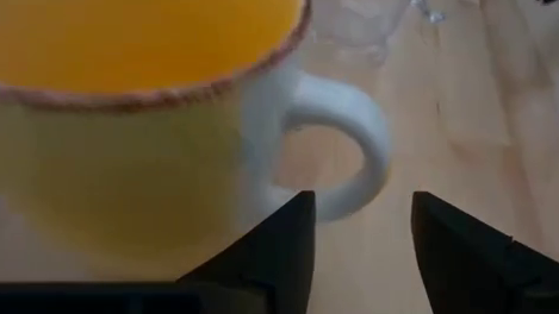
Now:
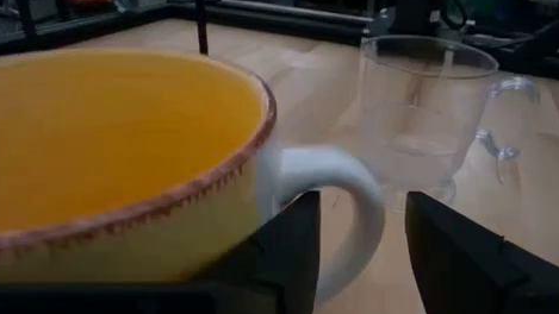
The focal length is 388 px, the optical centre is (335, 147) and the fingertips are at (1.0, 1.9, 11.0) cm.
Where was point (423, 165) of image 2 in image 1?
[367, 28]
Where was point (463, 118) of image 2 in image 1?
out of view
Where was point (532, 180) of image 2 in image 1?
[449, 41]
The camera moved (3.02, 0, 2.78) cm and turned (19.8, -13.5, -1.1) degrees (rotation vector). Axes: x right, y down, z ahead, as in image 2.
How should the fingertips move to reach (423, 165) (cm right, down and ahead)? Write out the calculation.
Match in image 1: (367, 28)
Lens distortion: small
With the camera's turn undone = (367, 28) rotated by (-19.8, 13.5, 1.1) degrees = (461, 165)
Parallax in x = 461 − 423 = 38 px
Pixels from centre = 461 − 335 = 126 px
Depth = (focal length × move right − pixels from centre × move ahead) / parallax = (388 × 3.02 − 126 × 2.78) / 38 = (1171.76 − 350.28) / 38 = 821.48 / 38 = 21.6 cm
Right of the camera = (x − centre x) × depth / focal length = (423 − 335) × 21.6 / 388 = 4.9 cm
Down from the camera = (y − centre y) × depth / focal length = (165 − 147) × 21.6 / 388 = 1.0 cm
Offset = (right, down, depth) − fingertips = (4.9, 1.0, 21.6) − (1.0, 1.9, 11.0) = (3.9, -0.9, 10.6) cm
Between the fingers? no
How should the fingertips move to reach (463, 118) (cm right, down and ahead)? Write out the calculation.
Match in image 1: out of view, so can't triangulate
Depth by eye ≈ 21.2 cm
Right of the camera = (x − centre x) × depth / focal length = (463 − 335) × 21.2 / 388 = 7.0 cm
Down from the camera = (y − centre y) × depth / focal length = (118 − 147) × 21.2 / 388 = -1.6 cm
Offset = (right, down, depth) − fingertips = (7.0, -1.6, 21.2) − (1.0, 1.9, 11.0) = (6.0, -3.5, 10.2) cm
Between the fingers? no
